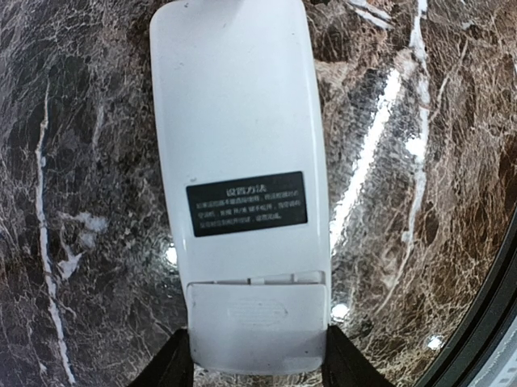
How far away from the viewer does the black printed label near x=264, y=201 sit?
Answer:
8.6 cm
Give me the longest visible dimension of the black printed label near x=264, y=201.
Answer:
3.6 cm
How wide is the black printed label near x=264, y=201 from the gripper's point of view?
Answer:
1.6 cm
